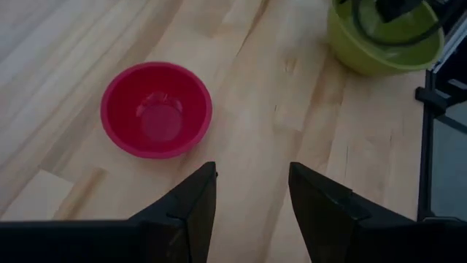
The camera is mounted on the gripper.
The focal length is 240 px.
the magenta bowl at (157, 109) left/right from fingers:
Left: 11.0cm
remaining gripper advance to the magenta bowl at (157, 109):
19.4cm
